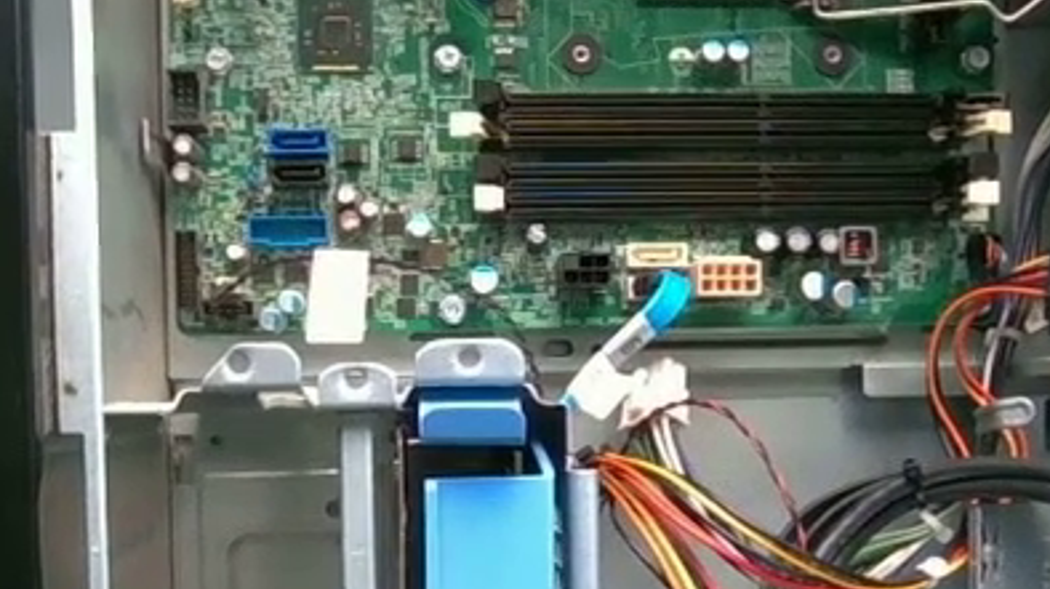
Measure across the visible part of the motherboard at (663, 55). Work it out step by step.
Actual size ≈ 24.2 cm
Endpoints: (169, 55), (992, 55)
Apparent size = 992 − 169 = 823 px
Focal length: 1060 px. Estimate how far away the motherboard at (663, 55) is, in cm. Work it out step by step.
Depth = focal length × actual size / apparent size = 1060 × 24.2 / 823 = 31.2 cm
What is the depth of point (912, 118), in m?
0.31
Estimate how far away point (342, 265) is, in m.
0.25
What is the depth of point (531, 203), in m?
0.30
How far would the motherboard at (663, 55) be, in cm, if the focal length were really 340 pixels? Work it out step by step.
Depth = focal length × actual size / apparent size = 340 × 24.2 / 823 = 10.0 cm
